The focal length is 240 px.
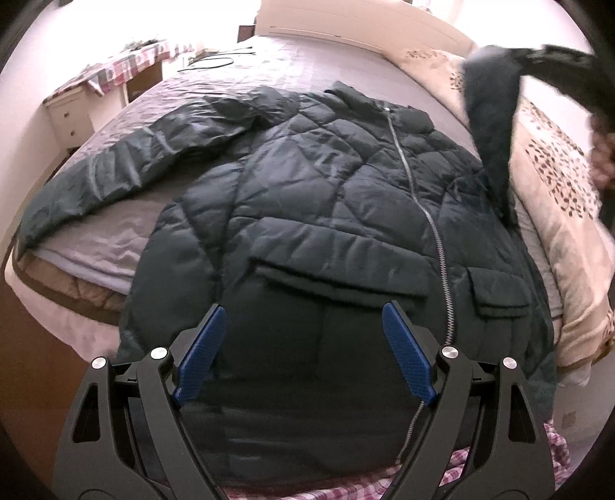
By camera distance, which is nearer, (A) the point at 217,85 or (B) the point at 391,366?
(B) the point at 391,366

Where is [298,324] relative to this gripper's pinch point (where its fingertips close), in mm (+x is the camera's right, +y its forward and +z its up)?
(-5, 30, -20)

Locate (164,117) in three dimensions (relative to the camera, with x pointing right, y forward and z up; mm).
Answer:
(-225, 282, 205)

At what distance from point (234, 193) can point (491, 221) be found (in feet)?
1.213

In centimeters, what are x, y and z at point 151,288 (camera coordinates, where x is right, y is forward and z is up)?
(-11.0, 14.0, -3.0)

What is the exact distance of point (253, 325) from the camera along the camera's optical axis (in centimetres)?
15.4

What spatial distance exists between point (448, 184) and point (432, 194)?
0.224ft

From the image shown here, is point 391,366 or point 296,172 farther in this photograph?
point 296,172

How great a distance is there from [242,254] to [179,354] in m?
0.108

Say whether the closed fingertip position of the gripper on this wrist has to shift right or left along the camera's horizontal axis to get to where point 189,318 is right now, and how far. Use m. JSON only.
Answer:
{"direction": "left", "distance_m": 0.079}

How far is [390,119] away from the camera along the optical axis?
40.8 cm

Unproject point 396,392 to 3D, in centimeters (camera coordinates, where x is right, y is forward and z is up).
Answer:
(7.4, 15.6, -12.0)

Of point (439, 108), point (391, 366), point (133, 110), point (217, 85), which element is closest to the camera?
point (391, 366)

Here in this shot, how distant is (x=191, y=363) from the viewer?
0.069m

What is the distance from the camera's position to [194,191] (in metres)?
0.198

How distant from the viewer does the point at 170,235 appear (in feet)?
0.546

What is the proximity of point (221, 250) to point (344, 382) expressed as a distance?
0.139m

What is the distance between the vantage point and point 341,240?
188 mm

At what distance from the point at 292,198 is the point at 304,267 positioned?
0.234 ft

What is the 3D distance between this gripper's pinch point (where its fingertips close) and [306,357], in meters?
0.050

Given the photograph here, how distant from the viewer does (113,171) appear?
21.9cm

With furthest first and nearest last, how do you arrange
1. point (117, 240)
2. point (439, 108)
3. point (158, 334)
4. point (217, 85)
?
1. point (439, 108)
2. point (217, 85)
3. point (117, 240)
4. point (158, 334)

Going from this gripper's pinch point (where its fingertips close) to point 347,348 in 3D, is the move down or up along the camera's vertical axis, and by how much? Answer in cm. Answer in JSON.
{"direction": "down", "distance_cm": 4.0}

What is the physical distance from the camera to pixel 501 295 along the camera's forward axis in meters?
0.199

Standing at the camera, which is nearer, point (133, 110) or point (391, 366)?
point (391, 366)

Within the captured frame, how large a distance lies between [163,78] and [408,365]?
7.150 feet

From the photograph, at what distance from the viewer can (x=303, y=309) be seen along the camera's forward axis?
164 mm
